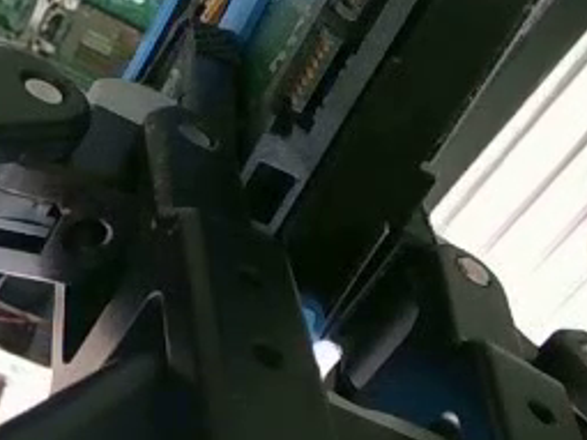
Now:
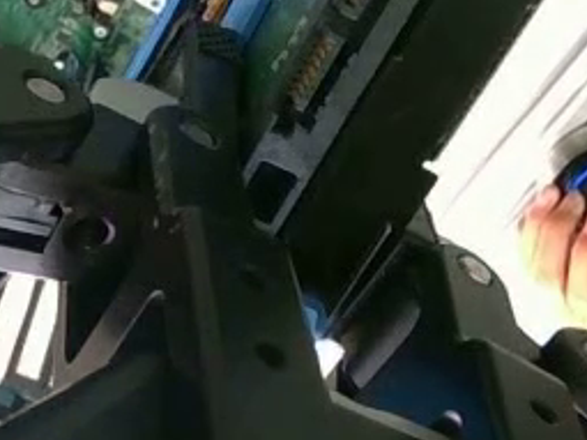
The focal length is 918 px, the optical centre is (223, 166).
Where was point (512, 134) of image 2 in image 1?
out of view
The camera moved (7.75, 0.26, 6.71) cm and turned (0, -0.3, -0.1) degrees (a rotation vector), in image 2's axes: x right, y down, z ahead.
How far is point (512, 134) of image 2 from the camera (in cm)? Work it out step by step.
Same point in image 1: out of view, so can't triangulate
Estimated depth ≈ 53.9 cm
